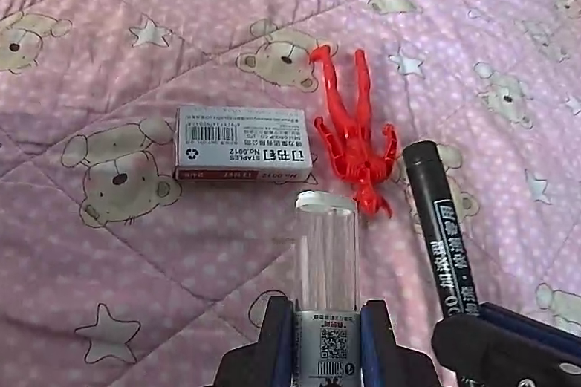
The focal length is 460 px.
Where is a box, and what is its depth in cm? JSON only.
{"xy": [220, 141], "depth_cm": 22.2}
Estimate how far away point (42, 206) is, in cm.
19.2
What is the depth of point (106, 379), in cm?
16.7
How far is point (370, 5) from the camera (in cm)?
33.9
